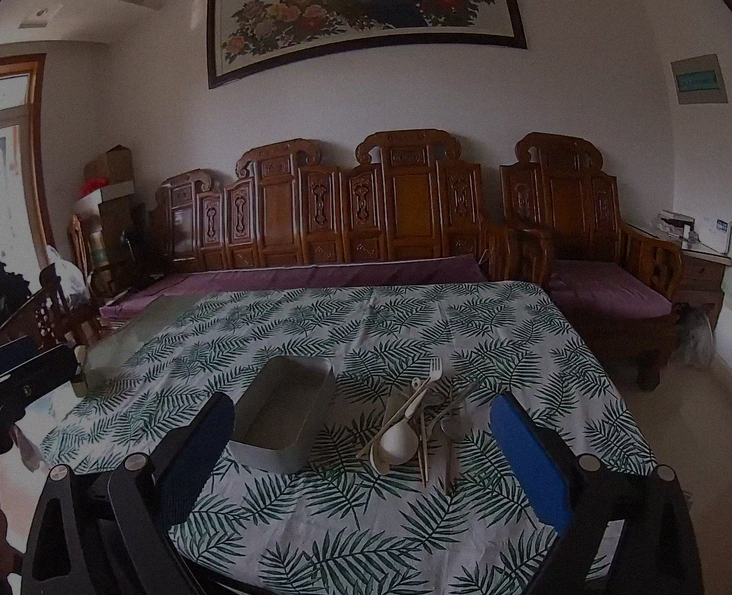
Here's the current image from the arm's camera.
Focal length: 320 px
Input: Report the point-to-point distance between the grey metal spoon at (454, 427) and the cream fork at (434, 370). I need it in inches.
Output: 5.7
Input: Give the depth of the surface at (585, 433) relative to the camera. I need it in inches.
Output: 14.0
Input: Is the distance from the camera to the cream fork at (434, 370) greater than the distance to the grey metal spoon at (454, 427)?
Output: Yes
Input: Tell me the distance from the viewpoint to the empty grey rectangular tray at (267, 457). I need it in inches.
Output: 14.0
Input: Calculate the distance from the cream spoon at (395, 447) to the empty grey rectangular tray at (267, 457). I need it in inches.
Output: 6.6
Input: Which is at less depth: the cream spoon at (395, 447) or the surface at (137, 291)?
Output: cream spoon at (395, 447)
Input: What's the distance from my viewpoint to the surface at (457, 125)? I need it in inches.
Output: 54.1
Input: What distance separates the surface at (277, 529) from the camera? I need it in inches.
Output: 11.3
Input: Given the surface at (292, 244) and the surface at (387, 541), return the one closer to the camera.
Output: surface at (387, 541)
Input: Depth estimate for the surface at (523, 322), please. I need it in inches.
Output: 26.4
